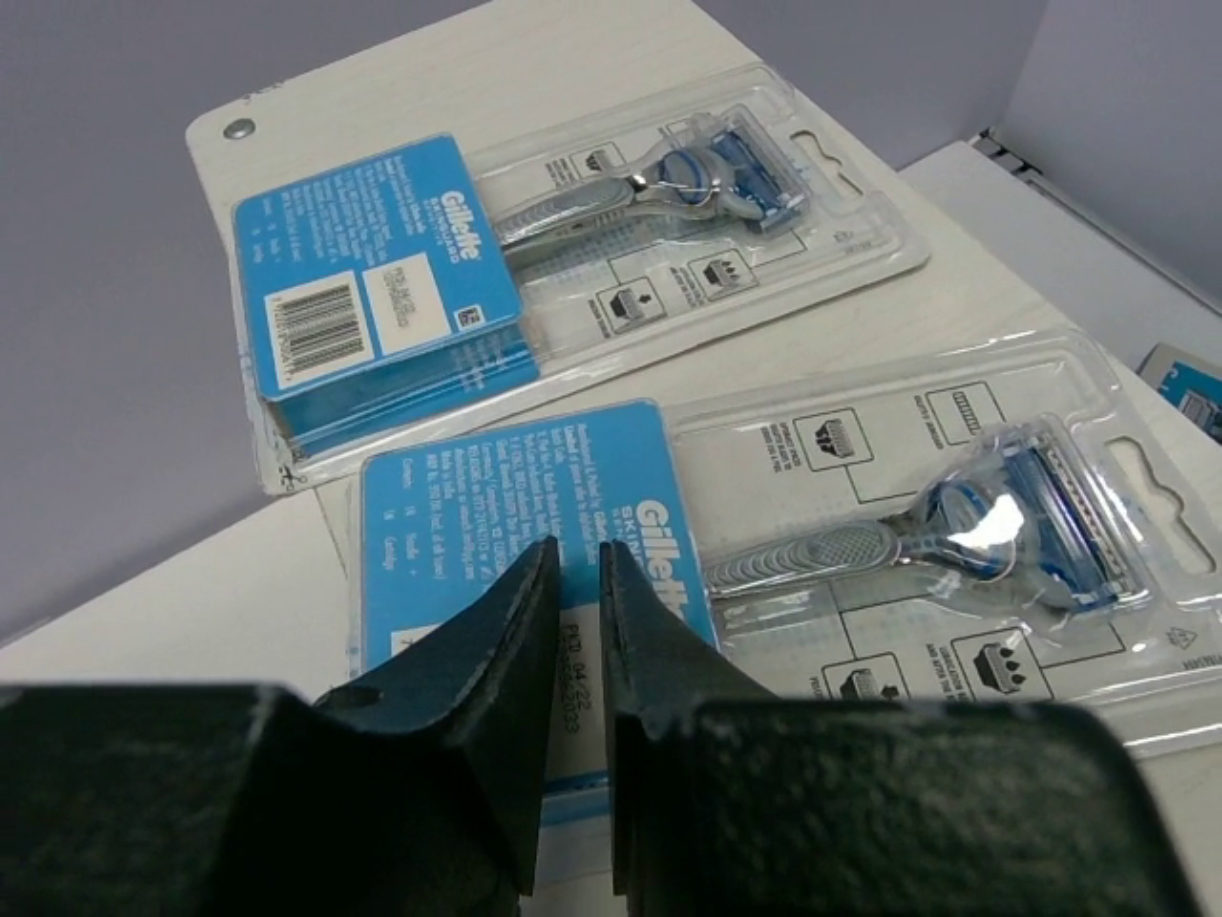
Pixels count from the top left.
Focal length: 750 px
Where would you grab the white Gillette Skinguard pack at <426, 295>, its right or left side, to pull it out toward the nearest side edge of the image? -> Left
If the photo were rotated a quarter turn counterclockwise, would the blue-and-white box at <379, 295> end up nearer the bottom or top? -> Bottom
